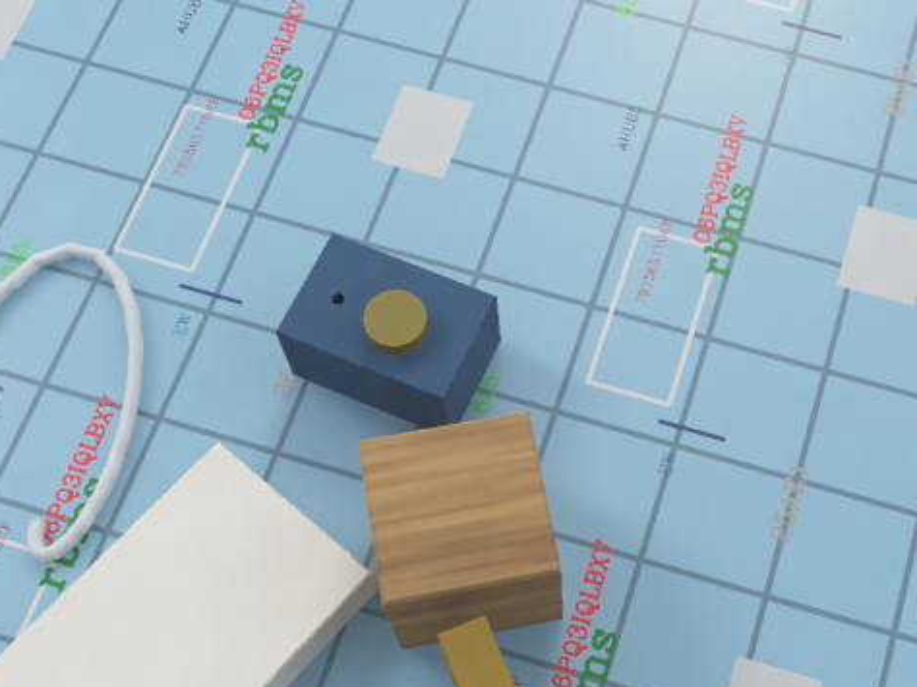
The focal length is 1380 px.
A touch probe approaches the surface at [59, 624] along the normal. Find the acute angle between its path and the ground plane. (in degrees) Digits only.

90

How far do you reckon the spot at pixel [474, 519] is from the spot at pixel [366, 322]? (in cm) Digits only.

8

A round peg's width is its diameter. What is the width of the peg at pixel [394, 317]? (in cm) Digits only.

2

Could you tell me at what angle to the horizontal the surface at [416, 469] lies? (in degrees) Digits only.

0

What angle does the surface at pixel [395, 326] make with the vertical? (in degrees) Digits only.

90

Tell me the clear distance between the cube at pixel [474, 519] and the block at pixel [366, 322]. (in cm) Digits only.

2

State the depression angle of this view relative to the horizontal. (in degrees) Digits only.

63

